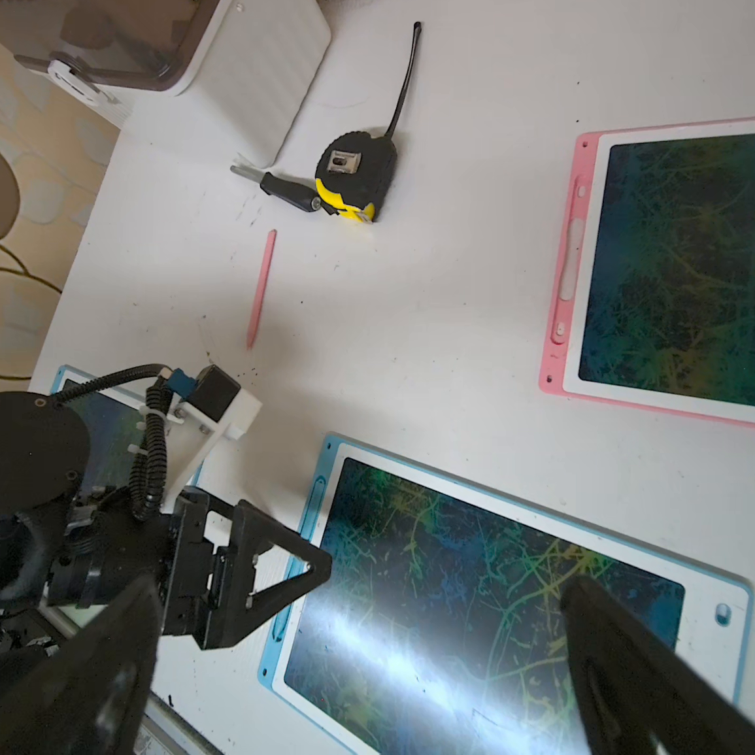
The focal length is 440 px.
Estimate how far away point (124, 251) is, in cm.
56.5
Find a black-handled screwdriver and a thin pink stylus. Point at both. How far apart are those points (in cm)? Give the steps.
Black-handled screwdriver: at (300, 195), depth ≈ 43.0 cm
Thin pink stylus: at (265, 268), depth ≈ 44.6 cm
Offset in the image plane ≈ 7.4 cm
Depth offset = 44.6 − 43.0 = 1.6 cm
Straight-line distance = √(offset in the image plane² + depth offset²) = √(7.4² + 1.6²) = 7.6 cm
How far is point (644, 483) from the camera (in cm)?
27.1
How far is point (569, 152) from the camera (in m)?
0.340
